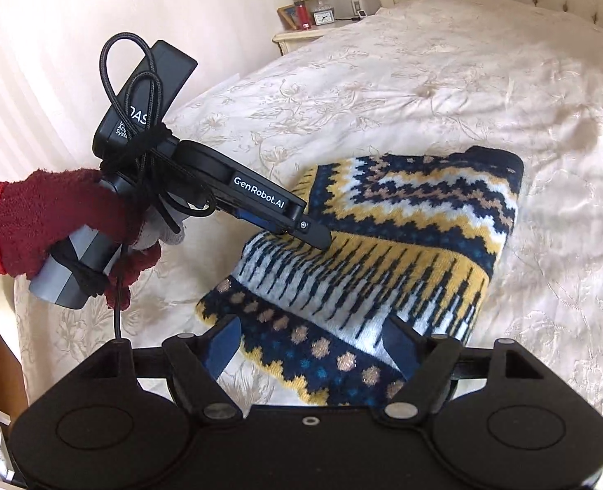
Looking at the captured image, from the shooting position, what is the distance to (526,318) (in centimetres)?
18.7

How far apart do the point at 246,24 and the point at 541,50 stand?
1.43 meters

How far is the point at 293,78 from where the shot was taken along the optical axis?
1.954 ft

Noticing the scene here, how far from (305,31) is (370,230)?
159.3cm

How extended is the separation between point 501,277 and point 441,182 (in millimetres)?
96

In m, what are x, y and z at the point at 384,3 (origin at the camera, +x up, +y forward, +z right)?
(1.310, 1.235, 0.429)

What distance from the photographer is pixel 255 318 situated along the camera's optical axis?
0.722 feet

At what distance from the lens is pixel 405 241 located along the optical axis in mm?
208

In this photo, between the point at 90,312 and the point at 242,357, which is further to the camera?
the point at 90,312

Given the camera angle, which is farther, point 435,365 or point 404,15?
point 404,15

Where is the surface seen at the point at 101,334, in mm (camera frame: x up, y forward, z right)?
(-93, 265, -213)

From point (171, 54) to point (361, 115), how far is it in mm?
327

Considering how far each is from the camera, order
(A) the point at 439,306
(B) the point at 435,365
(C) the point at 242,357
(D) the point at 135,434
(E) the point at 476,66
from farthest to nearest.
1. (E) the point at 476,66
2. (C) the point at 242,357
3. (A) the point at 439,306
4. (B) the point at 435,365
5. (D) the point at 135,434

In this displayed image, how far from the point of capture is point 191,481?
0.121 feet

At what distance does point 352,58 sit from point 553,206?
0.57 meters

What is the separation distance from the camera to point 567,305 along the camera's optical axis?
0.587 ft

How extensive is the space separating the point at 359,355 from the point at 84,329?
0.30m

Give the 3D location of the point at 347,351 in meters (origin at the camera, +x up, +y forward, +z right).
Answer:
(-0.064, 0.177, 0.028)

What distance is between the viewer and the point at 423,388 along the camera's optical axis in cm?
6.3

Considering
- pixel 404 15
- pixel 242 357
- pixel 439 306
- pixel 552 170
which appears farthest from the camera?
pixel 404 15

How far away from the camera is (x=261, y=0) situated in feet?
4.36

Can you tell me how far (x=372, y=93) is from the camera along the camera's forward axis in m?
0.48

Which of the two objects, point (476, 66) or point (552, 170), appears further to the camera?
point (476, 66)
